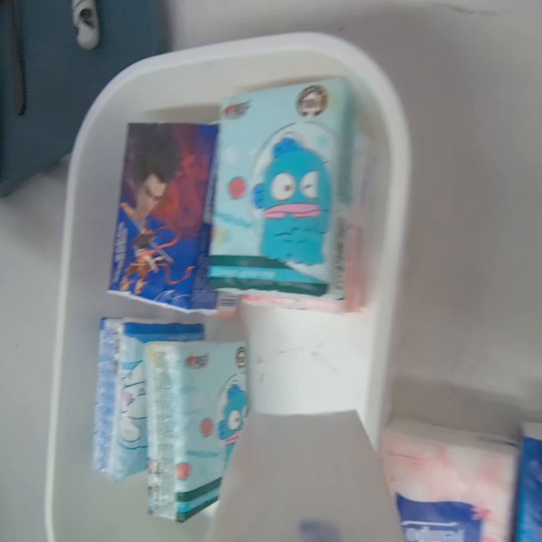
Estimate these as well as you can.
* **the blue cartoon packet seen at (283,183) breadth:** 5.3cm
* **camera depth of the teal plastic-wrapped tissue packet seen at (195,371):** 19.1cm
